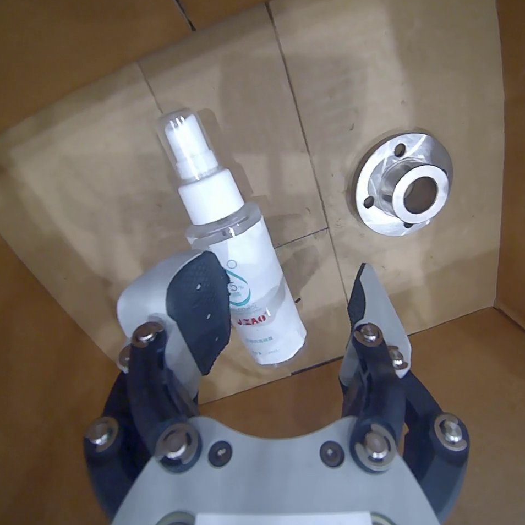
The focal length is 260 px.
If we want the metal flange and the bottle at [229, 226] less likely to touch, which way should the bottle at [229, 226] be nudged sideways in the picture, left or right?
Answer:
Left.
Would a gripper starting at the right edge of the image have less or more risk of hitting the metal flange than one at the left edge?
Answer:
More.
